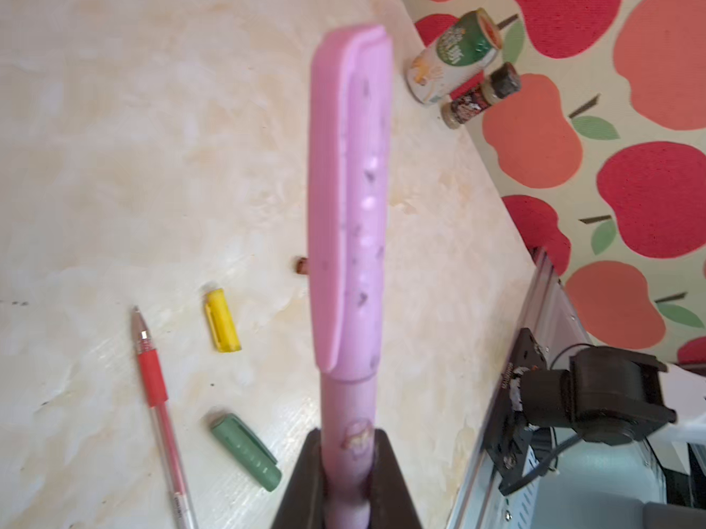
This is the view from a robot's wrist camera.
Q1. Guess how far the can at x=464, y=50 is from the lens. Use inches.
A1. 17.3 inches

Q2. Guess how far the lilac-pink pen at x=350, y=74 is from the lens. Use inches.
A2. 2.0 inches

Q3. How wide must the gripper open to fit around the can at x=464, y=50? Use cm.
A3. 6.4 centimeters

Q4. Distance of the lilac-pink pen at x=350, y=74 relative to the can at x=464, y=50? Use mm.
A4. 460 millimeters

